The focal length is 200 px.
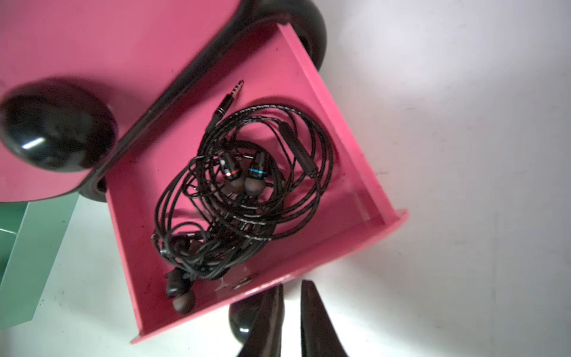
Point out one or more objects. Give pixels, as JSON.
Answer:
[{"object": "open bottom pink drawer", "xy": [355, 173]}]

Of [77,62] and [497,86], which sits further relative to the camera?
[497,86]

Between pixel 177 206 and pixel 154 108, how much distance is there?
69 mm

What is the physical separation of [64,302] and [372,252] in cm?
40.0

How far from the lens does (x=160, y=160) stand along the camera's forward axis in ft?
0.541

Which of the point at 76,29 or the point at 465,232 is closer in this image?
the point at 76,29

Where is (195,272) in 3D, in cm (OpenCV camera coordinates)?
(-5.1, 5.0, 11.2)

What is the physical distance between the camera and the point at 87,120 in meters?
0.071

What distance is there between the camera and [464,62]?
0.097 meters

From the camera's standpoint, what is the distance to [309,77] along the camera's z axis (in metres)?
0.084

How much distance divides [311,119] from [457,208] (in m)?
0.080

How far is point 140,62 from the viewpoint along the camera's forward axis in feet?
0.251

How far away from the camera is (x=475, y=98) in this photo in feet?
0.310

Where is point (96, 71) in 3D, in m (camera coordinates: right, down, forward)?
(-0.070, -0.036, 0.073)

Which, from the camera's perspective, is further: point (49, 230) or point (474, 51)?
point (49, 230)

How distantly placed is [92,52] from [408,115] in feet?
0.448

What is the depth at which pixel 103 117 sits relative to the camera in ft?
0.248

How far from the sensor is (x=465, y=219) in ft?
0.302
